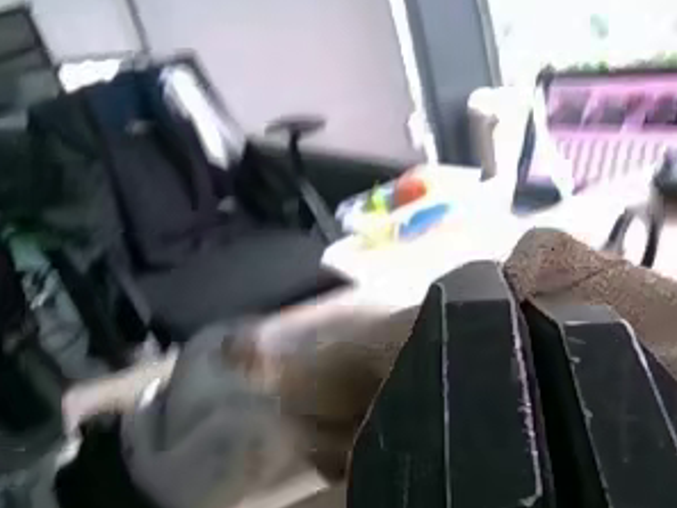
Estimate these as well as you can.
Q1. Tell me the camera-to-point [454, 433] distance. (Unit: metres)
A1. 0.069

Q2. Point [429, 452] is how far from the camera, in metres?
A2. 0.068

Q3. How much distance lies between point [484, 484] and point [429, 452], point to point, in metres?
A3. 0.006

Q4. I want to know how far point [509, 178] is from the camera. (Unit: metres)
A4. 1.231

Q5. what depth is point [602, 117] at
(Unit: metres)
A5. 1.092

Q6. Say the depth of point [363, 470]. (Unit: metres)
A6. 0.069

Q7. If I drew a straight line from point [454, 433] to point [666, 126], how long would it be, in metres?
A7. 1.068

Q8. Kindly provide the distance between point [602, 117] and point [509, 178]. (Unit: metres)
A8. 0.179

